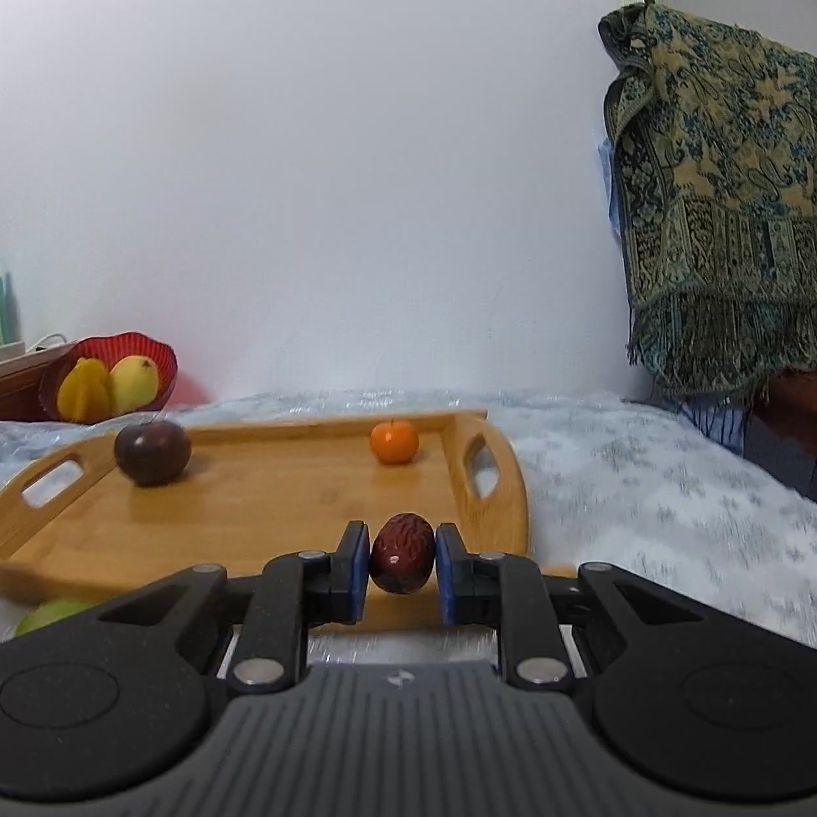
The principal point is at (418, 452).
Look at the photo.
Question: Roughly where is the tiny mandarin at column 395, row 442 relative to the camera, in cm? Use x forward, y left, z up for the axes and give x, y, z.
Answer: [35.9, 0.6, -1.9]

